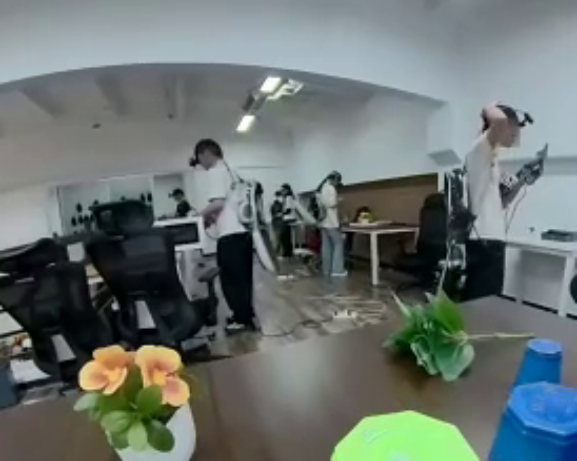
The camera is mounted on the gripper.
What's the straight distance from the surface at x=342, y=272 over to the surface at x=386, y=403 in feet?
Close to 14.1 feet.
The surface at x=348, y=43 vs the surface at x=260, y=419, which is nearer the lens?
The surface at x=260, y=419 sits closer.
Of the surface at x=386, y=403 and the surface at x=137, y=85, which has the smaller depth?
The surface at x=386, y=403 is closest.
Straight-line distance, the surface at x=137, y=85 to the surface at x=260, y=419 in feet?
I'd say 17.8 feet.
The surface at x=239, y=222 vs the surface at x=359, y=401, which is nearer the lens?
The surface at x=359, y=401, by the look of it.
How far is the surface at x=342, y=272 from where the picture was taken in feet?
Estimated at 15.1 feet.
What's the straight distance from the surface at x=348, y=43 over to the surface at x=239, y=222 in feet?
Approximately 5.9 feet.
